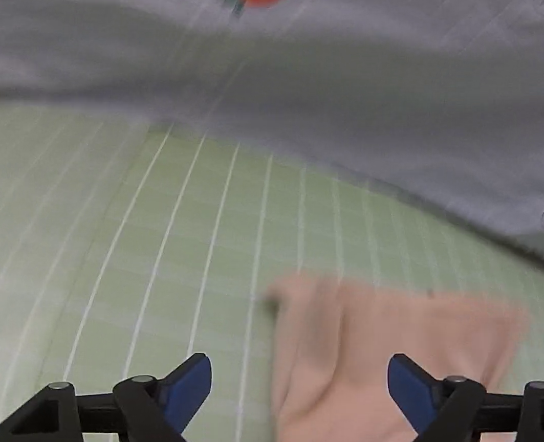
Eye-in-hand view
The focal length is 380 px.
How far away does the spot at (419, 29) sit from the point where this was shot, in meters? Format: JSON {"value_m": 0.315}
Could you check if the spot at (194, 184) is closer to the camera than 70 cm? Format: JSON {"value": true}
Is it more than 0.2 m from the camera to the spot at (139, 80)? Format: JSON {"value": true}
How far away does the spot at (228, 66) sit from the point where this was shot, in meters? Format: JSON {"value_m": 0.367}
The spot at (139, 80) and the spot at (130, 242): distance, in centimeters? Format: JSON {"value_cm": 19.8}
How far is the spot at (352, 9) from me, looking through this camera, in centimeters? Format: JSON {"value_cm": 31.4}
